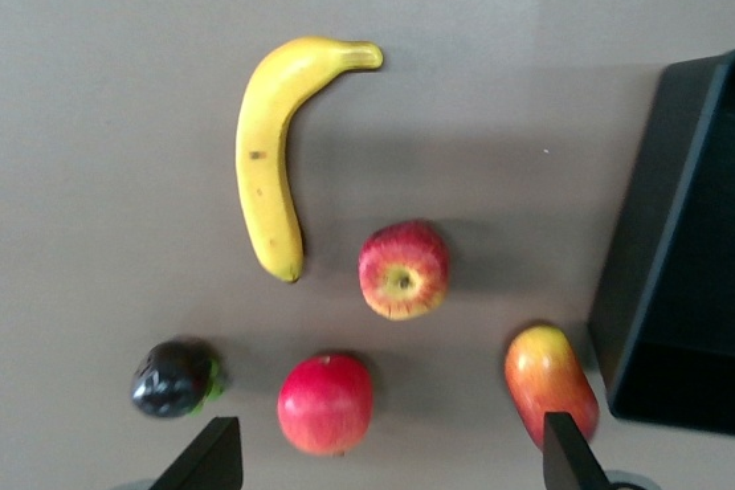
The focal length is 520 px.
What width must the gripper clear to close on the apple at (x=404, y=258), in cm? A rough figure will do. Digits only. 6
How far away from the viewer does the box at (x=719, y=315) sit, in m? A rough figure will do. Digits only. 0.42
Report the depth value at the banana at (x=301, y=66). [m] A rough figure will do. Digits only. 0.34
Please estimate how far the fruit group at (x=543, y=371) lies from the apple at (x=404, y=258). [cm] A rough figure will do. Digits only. 14
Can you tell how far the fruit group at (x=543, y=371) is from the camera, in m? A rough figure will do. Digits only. 0.39
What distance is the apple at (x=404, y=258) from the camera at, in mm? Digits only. 357
